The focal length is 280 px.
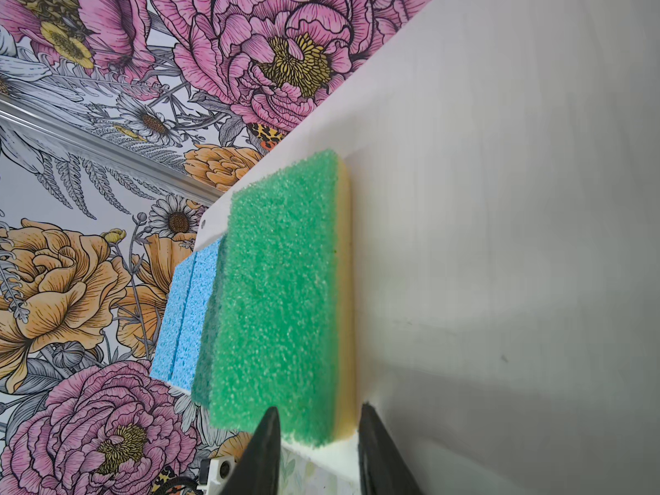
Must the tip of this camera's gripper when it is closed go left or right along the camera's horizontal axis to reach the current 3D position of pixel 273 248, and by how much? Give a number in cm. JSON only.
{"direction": "left", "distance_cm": 2.4}

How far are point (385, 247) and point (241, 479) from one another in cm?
8.9

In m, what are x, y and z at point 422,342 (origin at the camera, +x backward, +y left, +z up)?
(-0.097, -0.032, -0.031)

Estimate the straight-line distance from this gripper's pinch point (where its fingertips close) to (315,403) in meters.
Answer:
0.005

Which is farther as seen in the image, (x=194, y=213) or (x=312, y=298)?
(x=194, y=213)

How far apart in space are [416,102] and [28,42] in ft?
1.957

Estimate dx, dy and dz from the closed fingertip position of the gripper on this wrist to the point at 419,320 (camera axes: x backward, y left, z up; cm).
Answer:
(-0.6, -3.5, 3.0)

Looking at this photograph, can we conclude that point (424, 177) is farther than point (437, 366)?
Yes

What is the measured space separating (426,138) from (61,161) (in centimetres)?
77.2

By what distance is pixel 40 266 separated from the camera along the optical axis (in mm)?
531

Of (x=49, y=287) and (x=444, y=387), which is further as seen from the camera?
(x=49, y=287)

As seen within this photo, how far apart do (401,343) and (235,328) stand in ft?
0.253

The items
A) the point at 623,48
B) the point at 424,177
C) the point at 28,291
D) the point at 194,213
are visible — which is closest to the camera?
the point at 623,48

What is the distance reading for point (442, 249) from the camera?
0.100m

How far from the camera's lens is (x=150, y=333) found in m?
0.640

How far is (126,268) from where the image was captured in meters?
0.623

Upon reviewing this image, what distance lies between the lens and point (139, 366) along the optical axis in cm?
61.7

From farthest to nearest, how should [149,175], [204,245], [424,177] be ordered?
[149,175] → [204,245] → [424,177]

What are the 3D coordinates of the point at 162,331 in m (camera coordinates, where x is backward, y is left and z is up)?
(-0.299, 0.187, -0.088)

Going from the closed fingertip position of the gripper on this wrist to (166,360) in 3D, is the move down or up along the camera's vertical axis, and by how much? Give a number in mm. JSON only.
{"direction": "down", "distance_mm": 49}

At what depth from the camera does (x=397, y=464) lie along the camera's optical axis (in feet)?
0.220

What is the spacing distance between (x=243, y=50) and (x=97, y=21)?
0.628ft

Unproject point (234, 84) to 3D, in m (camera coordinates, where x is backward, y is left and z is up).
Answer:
(-0.428, 0.146, 0.232)

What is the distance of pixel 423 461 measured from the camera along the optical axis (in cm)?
8.6

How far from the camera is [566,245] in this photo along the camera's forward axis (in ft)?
0.247

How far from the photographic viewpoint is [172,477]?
2.072ft

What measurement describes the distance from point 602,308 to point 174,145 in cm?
69.6
